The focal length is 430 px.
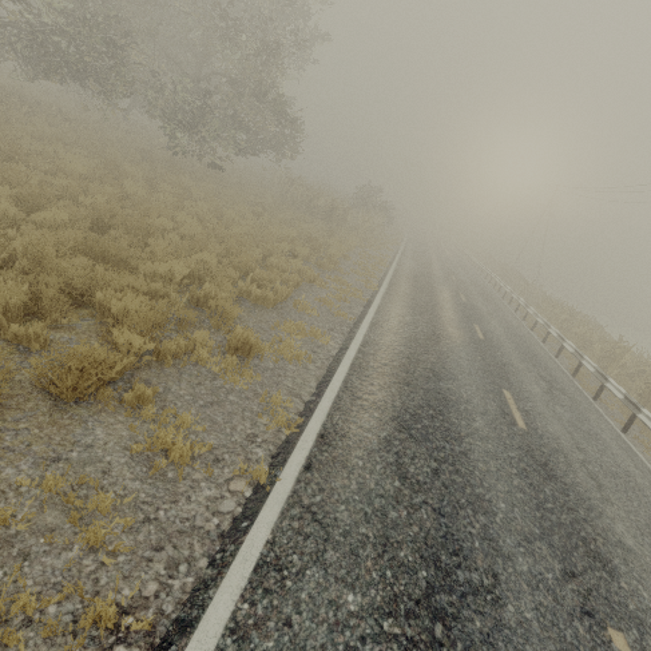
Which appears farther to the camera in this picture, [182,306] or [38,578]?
[182,306]

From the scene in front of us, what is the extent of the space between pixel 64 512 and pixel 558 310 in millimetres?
24121

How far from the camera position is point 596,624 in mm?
4299

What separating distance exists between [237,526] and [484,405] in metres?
5.89

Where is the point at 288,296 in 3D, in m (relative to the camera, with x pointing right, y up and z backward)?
(-0.84, 0.73, -10.25)

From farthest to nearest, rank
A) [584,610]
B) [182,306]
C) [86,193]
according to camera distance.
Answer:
[86,193] > [182,306] > [584,610]

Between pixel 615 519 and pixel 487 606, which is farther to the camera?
pixel 615 519

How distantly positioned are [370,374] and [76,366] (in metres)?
4.69

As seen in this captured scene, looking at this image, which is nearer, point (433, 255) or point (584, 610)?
point (584, 610)

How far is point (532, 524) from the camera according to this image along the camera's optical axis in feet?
17.8

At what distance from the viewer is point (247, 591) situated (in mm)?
3498

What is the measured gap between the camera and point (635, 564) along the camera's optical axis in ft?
18.0

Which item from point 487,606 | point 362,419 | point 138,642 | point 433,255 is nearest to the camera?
point 138,642

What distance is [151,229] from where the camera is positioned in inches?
386

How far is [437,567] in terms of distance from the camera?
427 centimetres

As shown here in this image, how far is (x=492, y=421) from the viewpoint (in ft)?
25.8

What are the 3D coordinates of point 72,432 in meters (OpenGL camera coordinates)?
(-2.40, -1.00, -4.49)

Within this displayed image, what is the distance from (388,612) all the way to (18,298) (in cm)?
552

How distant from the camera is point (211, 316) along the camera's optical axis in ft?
26.3

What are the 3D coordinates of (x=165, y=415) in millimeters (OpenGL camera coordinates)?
(-1730, -957, -4999)

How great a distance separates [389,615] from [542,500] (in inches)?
137

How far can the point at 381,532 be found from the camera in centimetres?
445

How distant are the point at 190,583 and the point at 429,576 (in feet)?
6.96
